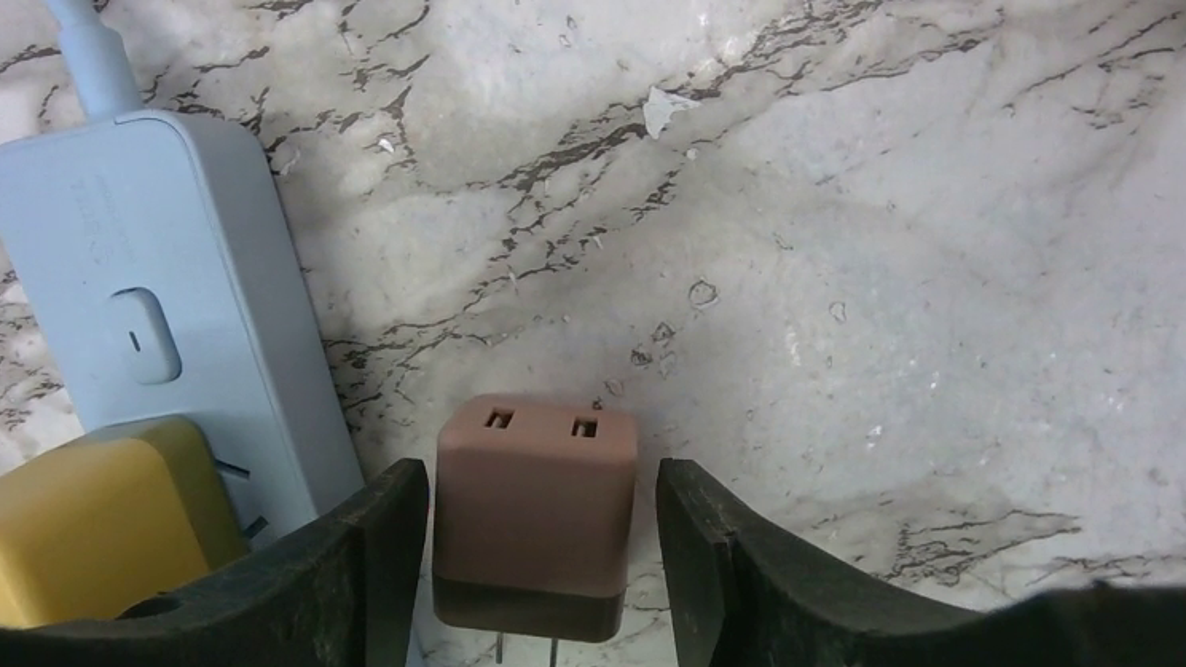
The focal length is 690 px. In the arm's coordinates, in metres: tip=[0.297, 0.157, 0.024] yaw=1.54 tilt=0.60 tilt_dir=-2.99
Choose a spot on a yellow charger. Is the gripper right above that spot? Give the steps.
Yellow charger: pixel (104, 525)
Going straight down, the gripper lands at: (544, 472)
Gap right in the image ≈ -0.063 m
Gap up in the image ≈ 0.008 m (measured in the arm's xy plane; from this camera angle, the point appears below the landing spot)
Image right, in the arm's axes = (cos(yaw), sin(yaw)) = (cos(1.54), sin(1.54)) = (0.031, 1.000)
Image up, in the arm's axes = (-sin(yaw), cos(yaw)) = (-1.000, 0.031)
Move = gap right * image right + gap up * image up = -0.063 * (0.031, 1.000) + 0.008 * (-1.000, 0.031) = (-0.010, -0.063) m
Target = tip + move = (0.297, 0.157) + (-0.010, -0.063) = (0.287, 0.094) m
Distance to move = sqrt((-0.010)^2 + (-0.063)^2) = 0.064 m
Lined up (within 0.02 m)? 0.064 >= 0.02, so no
